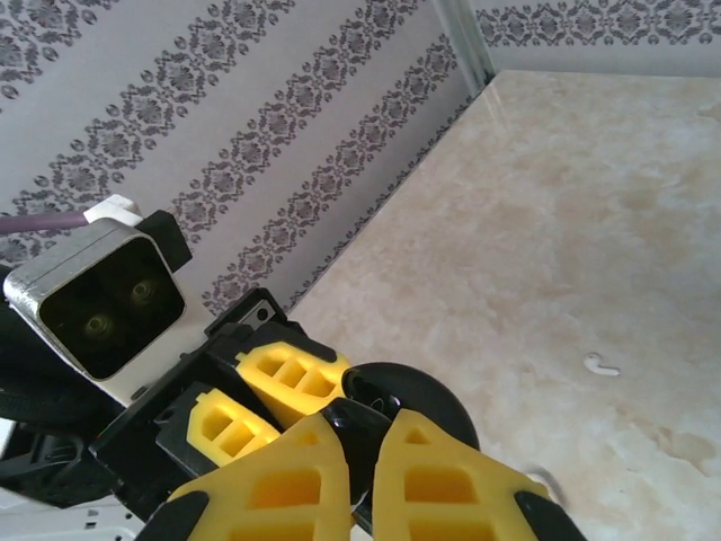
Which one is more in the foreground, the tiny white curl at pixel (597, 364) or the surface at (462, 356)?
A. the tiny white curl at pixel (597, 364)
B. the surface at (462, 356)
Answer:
A.
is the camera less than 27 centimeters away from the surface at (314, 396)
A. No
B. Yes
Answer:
B.
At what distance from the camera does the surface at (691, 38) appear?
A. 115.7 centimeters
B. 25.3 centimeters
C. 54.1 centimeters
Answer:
C.
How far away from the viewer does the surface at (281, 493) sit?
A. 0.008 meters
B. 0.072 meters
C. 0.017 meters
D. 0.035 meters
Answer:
B.
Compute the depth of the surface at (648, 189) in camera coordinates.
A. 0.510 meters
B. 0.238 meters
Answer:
A.
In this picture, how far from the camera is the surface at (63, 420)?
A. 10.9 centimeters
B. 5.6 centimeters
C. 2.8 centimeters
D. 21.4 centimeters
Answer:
D.
